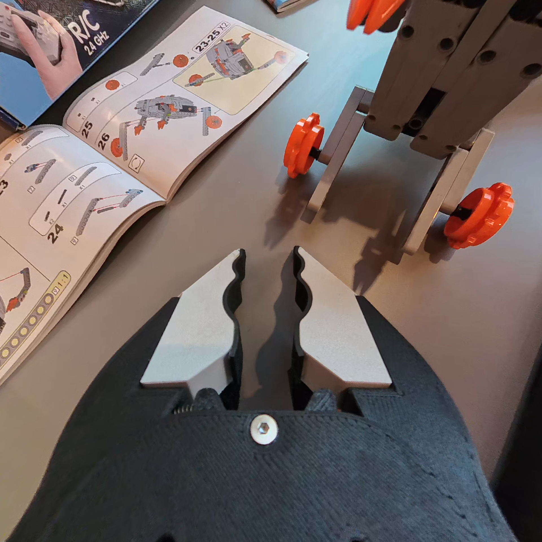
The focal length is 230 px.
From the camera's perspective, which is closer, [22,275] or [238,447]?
[238,447]

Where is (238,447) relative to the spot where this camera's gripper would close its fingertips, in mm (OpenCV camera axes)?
(-6, 51, -105)

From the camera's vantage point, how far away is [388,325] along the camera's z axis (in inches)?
3.17

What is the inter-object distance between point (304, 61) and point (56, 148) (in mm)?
212

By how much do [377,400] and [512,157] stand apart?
0.721ft

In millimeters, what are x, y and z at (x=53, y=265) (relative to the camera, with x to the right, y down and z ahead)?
(-142, -4, 148)

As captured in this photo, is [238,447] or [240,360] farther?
[240,360]

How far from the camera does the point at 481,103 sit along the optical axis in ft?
0.315

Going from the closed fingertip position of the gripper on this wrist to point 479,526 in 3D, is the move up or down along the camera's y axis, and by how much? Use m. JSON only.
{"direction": "down", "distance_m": 0.060}

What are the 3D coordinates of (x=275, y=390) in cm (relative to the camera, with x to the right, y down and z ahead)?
(0.3, 7.0, 13.3)

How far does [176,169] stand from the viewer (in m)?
0.166

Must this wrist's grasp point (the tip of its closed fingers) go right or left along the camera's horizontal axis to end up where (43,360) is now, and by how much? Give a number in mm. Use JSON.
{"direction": "left", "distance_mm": 142}

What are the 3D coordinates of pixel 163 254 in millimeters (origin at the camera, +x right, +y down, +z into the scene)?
(-75, -12, 159)

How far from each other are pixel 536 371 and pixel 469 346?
3.6cm

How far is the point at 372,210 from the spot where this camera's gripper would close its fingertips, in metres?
0.078

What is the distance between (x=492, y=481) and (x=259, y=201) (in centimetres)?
20.7

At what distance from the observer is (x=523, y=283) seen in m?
0.143

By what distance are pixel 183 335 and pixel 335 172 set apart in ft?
0.409

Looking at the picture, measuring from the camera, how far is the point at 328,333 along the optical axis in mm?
78

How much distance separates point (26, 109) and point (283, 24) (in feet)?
0.748

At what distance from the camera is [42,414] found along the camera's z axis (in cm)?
13.4

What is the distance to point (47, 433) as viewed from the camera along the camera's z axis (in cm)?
13.2

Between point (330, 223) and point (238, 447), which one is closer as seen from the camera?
point (238, 447)

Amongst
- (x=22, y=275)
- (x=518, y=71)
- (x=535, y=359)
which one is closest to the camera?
(x=518, y=71)

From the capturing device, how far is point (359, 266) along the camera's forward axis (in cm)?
15.1

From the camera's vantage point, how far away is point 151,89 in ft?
0.633

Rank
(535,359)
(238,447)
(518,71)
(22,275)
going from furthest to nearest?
(22,275)
(535,359)
(518,71)
(238,447)
